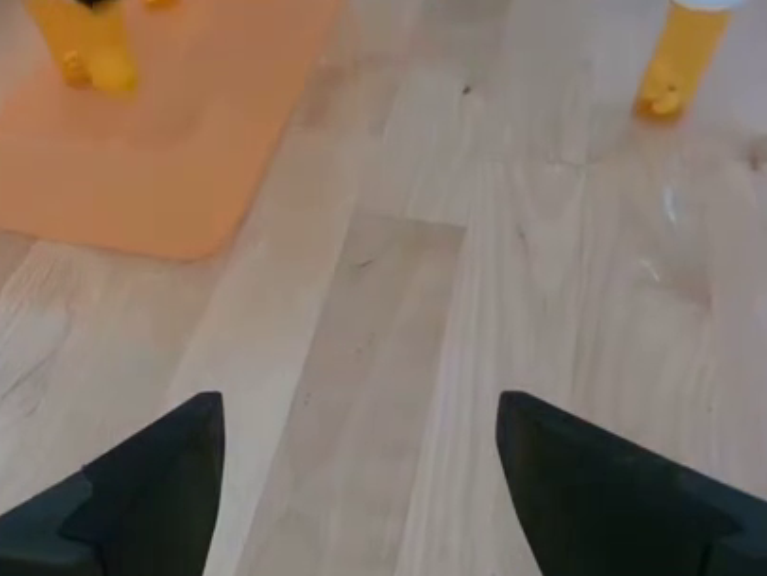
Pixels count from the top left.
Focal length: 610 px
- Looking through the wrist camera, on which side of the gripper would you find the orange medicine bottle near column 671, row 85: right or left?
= right
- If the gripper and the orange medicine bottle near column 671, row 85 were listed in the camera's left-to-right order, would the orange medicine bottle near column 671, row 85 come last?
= yes
